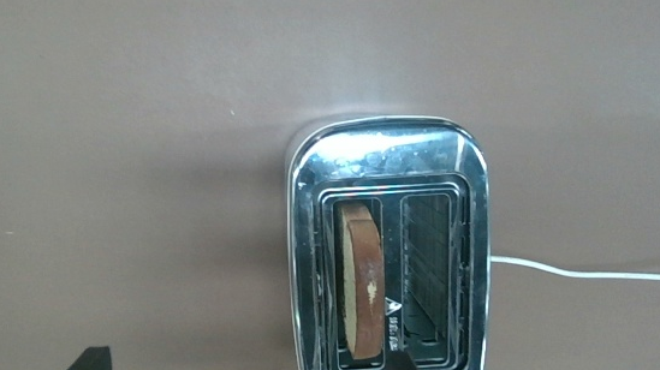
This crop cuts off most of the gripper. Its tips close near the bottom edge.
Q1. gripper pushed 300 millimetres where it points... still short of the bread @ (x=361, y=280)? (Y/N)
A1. N

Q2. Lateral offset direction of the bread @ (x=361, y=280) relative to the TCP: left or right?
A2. right

